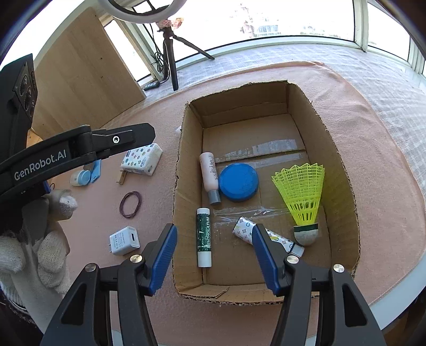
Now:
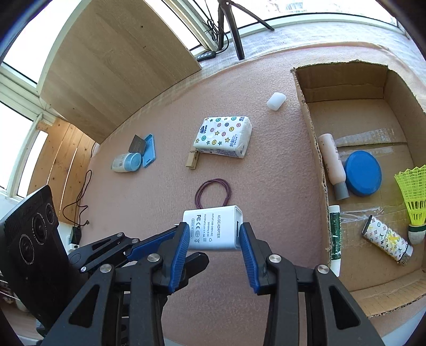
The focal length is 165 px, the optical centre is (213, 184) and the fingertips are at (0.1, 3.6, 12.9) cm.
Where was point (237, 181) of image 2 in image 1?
[146, 192]
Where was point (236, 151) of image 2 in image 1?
[144, 170]
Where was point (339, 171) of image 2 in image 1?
[210, 181]
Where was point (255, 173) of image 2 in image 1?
[158, 186]
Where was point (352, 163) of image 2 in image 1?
[225, 174]
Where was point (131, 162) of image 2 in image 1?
[82, 178]
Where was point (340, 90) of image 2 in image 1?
[236, 112]
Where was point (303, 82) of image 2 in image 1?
[200, 111]
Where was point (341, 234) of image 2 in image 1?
[209, 232]
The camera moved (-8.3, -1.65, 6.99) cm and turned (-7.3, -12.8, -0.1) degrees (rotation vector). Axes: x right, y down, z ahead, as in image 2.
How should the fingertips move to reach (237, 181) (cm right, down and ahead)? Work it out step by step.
In image 1: (146, 192)
Lens distortion: too large to triangulate
Estimated depth ≈ 20.7 cm
Right of the camera = (x - centre x) * depth / focal length = (237 - 213) * 20.7 / 165 = 3.0 cm
Down from the camera = (y - centre y) * depth / focal length = (181 - 184) * 20.7 / 165 = -0.4 cm
Offset = (right, down, depth) - fingertips = (3.0, -0.4, 20.7) - (0.1, 3.6, 12.9) = (2.9, -4.0, 7.8) cm
Would the fingertips close on that exact spot? no
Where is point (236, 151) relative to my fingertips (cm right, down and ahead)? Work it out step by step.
In image 1: (144, 170)
Lens distortion: too large to triangulate
Estimated depth ≈ 19.6 cm
Right of the camera ≈ 2.7 cm
Down from the camera ≈ -4.1 cm
Offset = (right, down, depth) - fingertips = (2.7, -4.1, 19.6) - (0.1, 3.6, 12.9) = (2.6, -7.7, 6.7) cm
Would the fingertips close on that exact spot? no
